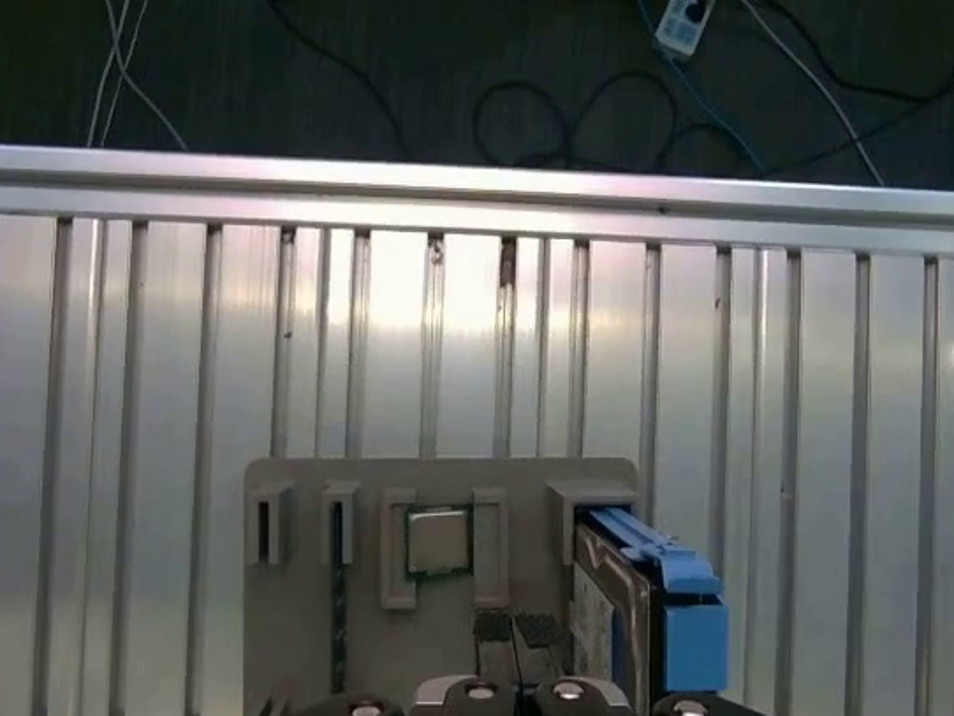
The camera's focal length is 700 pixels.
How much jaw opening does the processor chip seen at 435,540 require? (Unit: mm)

32 millimeters

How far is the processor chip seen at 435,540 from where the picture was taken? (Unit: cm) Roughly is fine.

36 centimeters

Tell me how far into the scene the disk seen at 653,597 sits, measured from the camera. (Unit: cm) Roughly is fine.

22 centimeters

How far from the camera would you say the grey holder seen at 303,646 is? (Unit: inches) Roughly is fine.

14 inches

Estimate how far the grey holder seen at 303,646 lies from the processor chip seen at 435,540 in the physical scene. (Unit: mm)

90 millimeters

